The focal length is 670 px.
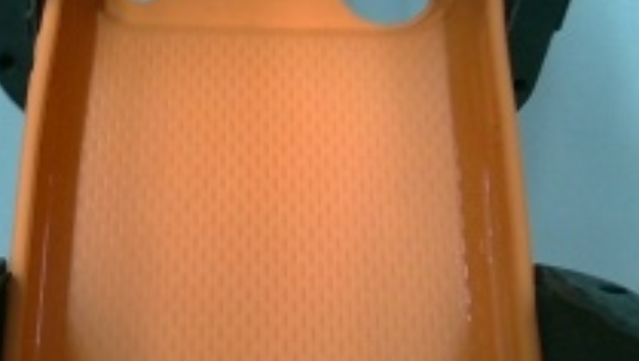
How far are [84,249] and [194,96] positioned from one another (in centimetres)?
2.8

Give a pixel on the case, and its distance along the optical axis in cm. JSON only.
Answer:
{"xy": [270, 279], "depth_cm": 9.2}

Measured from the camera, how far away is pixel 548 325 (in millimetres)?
86

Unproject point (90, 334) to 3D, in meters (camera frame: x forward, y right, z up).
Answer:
(0.085, -0.031, -0.021)

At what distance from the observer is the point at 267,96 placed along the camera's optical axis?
101 mm

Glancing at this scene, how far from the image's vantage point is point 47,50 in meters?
0.094

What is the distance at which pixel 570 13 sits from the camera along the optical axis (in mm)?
251

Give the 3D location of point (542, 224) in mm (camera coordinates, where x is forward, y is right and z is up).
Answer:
(219, 67, -14)

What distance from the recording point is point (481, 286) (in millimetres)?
95

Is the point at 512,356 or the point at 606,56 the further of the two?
the point at 606,56

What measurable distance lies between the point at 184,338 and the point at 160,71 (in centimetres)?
4.0

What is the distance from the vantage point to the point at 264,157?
0.321ft

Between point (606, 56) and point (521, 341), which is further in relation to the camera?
point (606, 56)

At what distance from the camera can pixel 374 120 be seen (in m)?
0.102

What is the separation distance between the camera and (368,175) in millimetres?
99

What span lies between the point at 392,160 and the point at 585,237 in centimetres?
14.0

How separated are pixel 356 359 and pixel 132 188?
39mm
